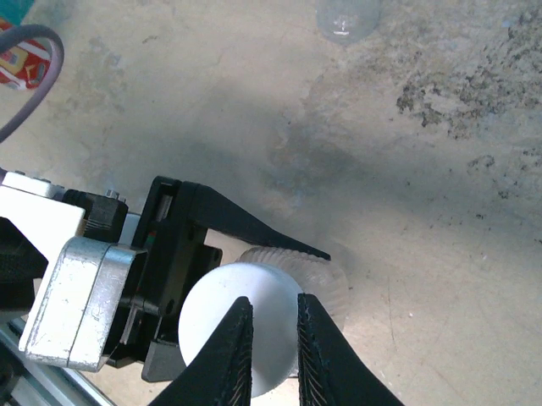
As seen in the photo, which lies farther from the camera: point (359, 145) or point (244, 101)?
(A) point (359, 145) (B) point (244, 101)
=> (B) point (244, 101)
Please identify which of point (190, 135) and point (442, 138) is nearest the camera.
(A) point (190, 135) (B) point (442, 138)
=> (B) point (442, 138)
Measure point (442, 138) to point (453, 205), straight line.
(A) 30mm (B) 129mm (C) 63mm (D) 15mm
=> (C) 63mm
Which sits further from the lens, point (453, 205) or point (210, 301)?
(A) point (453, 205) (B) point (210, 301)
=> (A) point (453, 205)
